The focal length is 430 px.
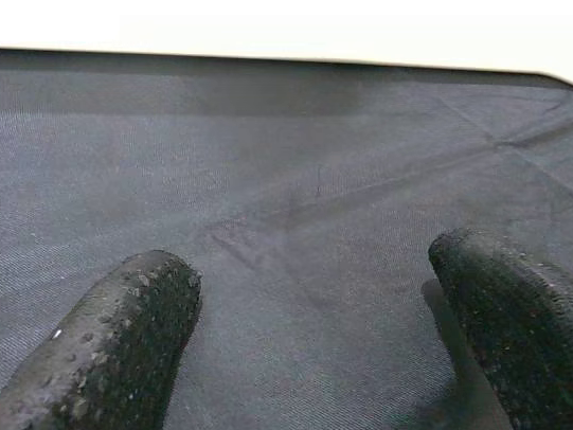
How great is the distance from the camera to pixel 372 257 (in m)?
0.129

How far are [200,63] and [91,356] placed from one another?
15.3 centimetres

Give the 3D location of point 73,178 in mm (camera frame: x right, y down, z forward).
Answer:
(-66, -11, 133)

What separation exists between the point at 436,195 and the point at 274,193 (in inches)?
2.36

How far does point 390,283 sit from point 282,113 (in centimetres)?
8.6

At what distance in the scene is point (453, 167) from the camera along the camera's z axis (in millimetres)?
169

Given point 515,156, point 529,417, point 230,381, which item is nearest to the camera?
point 529,417

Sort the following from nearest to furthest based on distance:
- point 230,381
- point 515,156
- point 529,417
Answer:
point 529,417 < point 230,381 < point 515,156

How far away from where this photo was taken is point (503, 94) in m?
0.214

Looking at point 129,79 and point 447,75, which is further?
point 447,75

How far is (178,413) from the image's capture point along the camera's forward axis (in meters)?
0.084

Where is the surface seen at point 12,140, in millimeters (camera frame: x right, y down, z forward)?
(-89, -24, 140)

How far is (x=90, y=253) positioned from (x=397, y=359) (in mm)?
84

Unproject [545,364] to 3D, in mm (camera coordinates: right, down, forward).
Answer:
(40, 23, 65)

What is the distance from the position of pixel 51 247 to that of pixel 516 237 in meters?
0.144

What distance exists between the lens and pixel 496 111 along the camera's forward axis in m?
0.202

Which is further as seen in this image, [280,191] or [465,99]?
[465,99]

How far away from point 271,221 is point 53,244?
6.1cm

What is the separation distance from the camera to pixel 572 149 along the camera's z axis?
19.2 centimetres

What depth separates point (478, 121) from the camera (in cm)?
19.5

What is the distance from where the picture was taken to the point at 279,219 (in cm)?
13.5

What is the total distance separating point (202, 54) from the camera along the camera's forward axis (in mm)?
181
